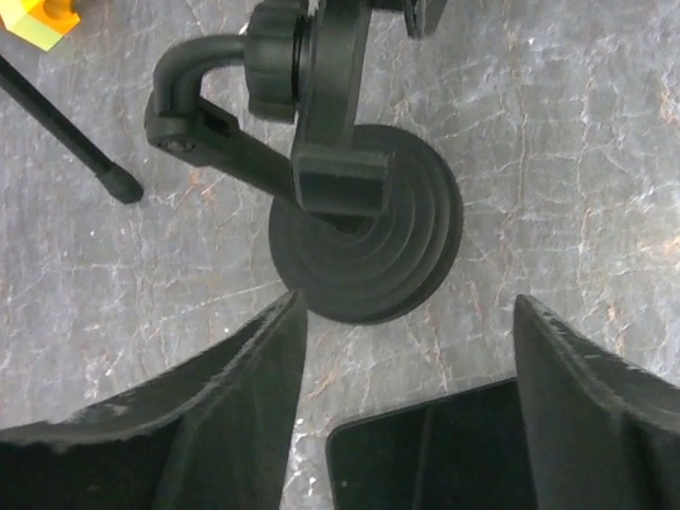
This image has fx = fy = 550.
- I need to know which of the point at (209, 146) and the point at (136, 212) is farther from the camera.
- the point at (136, 212)
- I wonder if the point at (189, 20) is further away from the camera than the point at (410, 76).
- yes
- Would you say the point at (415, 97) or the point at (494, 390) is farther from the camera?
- the point at (415, 97)
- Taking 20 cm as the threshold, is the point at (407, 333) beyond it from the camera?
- yes
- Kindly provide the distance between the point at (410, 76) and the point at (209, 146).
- 16.8 cm
